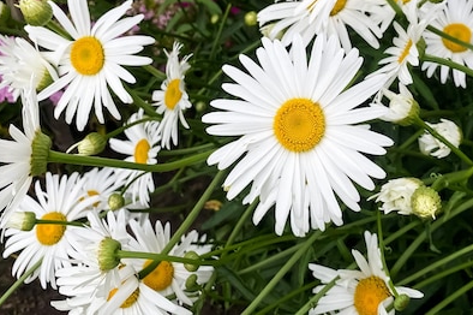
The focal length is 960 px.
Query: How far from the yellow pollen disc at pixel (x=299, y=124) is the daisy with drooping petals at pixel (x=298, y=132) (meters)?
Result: 0.004 m
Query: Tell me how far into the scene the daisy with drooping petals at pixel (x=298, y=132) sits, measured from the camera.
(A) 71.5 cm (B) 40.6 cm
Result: (B)
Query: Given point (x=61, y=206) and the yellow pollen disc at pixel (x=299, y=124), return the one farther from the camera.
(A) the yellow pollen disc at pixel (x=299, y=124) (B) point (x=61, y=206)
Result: (B)
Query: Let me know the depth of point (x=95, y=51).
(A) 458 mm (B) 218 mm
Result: (A)
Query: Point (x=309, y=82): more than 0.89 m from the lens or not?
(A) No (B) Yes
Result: (A)
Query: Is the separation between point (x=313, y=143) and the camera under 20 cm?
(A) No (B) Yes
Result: (A)
